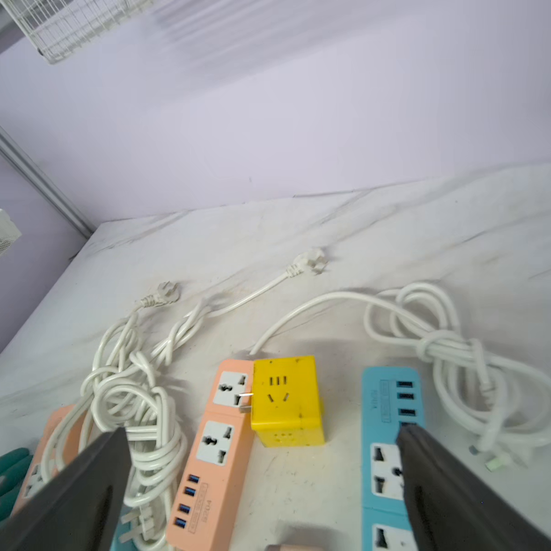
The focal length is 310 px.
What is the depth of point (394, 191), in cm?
46.6
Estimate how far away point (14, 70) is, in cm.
54.3
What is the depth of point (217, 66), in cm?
43.1
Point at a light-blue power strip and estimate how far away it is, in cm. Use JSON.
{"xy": [390, 385], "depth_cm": 27.2}
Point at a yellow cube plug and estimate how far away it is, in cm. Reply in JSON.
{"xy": [286, 404], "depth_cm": 27.3}
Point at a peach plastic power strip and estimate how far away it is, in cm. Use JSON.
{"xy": [210, 490], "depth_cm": 28.2}
